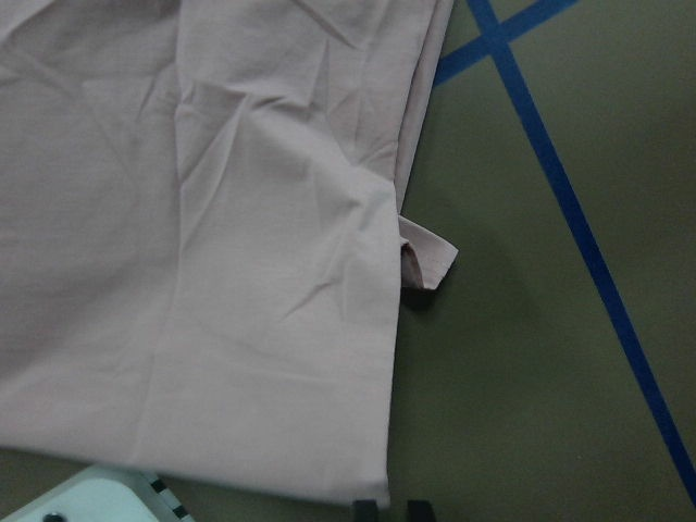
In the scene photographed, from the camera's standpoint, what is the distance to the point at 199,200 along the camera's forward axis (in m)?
0.24

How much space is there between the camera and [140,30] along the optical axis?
223 mm

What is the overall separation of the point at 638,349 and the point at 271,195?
0.22 metres

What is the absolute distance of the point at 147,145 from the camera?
232 mm

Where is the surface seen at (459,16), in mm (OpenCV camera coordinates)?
(52, -116, 240)

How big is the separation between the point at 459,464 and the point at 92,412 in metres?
0.20

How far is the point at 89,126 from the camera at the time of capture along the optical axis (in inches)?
8.99

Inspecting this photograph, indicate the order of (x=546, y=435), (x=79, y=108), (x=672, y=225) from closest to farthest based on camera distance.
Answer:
(x=79, y=108) → (x=672, y=225) → (x=546, y=435)

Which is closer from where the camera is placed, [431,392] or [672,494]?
[431,392]

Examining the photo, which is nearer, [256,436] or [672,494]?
[256,436]

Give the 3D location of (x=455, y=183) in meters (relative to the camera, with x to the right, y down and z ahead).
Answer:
(0.053, -0.038, 0.254)

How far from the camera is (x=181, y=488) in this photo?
0.26 m

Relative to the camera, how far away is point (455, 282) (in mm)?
263

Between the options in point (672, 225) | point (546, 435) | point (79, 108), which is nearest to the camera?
point (79, 108)

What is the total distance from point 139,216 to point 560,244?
0.21 metres

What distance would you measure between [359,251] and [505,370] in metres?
0.11

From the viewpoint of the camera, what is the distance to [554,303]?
0.27 m

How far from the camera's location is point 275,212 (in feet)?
0.80

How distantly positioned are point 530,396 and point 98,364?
22.6 cm

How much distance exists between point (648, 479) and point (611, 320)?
0.10 meters

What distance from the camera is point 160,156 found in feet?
0.77

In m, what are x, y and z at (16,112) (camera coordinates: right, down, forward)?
(-0.147, -0.065, 0.222)

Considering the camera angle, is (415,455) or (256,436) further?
(415,455)
